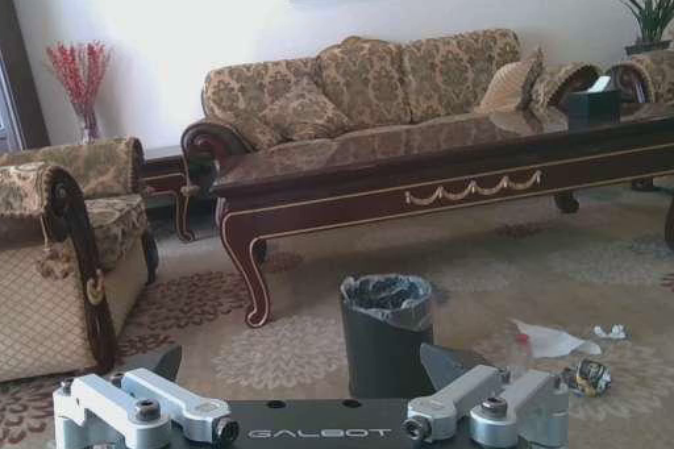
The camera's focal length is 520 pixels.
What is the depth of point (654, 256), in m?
1.849
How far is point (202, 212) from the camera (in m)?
3.674
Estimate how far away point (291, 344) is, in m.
1.630
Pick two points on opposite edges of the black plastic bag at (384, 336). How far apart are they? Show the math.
Real span ≈ 20.5 cm
Endpoints: (344, 336), (433, 336)
Apparent span = 433 - 344 = 89 px
